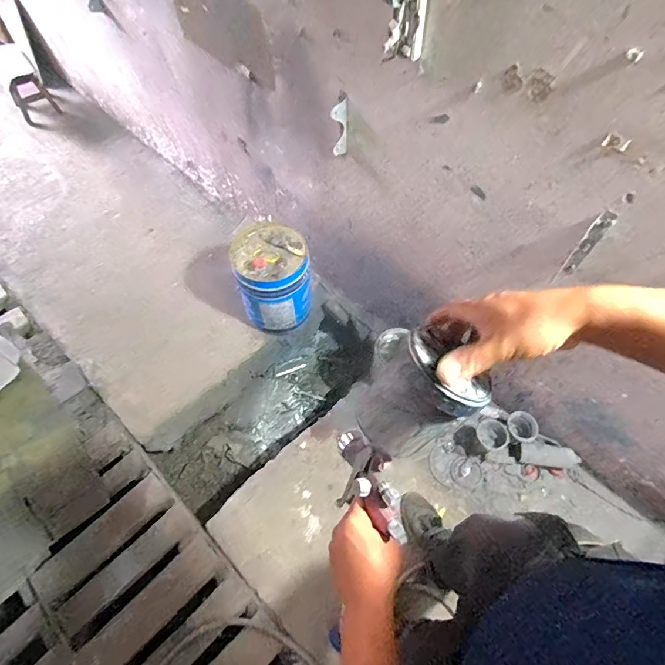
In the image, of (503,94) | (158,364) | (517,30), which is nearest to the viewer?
(517,30)

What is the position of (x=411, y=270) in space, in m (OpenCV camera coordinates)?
(0.253, -0.198, 1.254)

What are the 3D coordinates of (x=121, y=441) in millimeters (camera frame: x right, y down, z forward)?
(-773, 399, 1446)

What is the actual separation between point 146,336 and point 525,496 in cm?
157.8

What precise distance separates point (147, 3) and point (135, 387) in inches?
54.35

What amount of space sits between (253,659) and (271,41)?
170.5cm

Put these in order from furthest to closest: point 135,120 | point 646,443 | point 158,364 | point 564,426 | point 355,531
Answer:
1. point 135,120
2. point 158,364
3. point 564,426
4. point 646,443
5. point 355,531

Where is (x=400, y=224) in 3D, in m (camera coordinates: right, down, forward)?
(0.201, -0.318, 1.159)

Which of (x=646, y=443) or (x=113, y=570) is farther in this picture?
(x=113, y=570)

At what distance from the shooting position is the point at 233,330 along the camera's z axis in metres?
1.737

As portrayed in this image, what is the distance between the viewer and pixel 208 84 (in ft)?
4.746

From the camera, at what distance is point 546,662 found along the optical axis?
1.053 feet

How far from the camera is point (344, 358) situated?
1.812 metres

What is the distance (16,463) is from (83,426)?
0.258 meters

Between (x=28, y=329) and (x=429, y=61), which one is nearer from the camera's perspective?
(x=429, y=61)

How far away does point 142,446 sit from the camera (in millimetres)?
1485

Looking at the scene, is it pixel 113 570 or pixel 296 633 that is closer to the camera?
pixel 296 633

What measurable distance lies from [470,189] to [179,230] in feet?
5.055

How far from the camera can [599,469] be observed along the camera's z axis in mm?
1283

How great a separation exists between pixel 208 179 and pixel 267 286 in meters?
0.983

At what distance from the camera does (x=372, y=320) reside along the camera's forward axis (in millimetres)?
1682

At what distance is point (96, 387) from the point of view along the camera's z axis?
5.127 feet

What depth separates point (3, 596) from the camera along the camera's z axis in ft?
4.353
